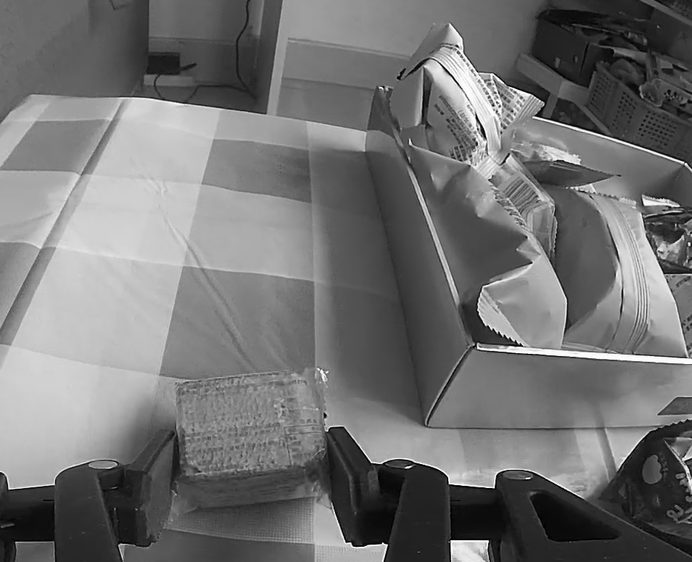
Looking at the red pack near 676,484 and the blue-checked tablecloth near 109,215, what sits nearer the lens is the red pack.
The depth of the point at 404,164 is 0.237 metres.
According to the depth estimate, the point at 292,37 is 1.129 metres from the camera.
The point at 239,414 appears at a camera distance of 0.141 metres.
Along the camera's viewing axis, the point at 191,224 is 0.237 metres out.
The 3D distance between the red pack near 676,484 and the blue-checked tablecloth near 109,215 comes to 0.261 metres.
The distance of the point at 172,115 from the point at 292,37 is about 0.937 metres.
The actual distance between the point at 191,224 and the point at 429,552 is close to 0.195 metres.
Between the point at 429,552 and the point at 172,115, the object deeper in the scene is the point at 172,115.
